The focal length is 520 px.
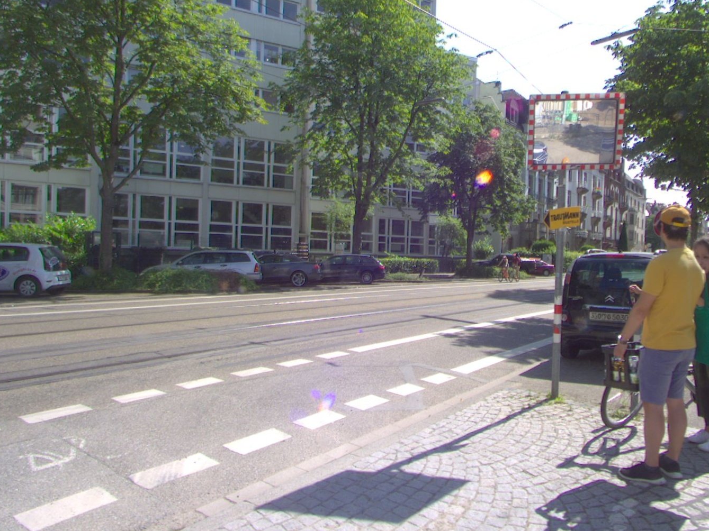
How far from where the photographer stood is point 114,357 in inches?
287

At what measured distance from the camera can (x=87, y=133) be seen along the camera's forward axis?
17.2 metres

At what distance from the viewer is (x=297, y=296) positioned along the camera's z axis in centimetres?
1766

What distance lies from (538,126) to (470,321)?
7.45 m

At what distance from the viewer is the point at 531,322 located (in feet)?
39.4

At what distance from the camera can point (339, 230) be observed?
117 feet

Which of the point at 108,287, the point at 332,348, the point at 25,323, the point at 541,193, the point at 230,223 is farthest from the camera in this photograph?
the point at 541,193

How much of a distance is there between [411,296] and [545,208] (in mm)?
50119

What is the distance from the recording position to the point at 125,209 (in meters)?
34.2

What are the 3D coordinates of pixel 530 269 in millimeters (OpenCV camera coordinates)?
(14121, 291, 40458)

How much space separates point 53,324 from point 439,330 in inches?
283

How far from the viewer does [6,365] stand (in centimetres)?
660

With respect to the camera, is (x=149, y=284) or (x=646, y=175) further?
(x=149, y=284)

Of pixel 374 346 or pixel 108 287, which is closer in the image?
pixel 374 346

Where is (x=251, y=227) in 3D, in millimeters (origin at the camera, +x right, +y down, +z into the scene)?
(-6158, -2223, 32319)

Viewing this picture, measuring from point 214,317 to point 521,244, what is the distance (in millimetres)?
51686

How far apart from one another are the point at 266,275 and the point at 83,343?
46.9ft

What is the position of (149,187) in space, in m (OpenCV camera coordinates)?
(-11.29, -4.19, 29.95)

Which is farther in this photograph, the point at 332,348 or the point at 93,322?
the point at 93,322

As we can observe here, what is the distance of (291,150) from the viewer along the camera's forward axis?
2957 centimetres

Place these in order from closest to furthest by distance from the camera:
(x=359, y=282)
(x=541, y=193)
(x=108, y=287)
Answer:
(x=108, y=287) → (x=359, y=282) → (x=541, y=193)

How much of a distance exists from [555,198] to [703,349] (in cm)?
6649

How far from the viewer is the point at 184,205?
32.7 metres
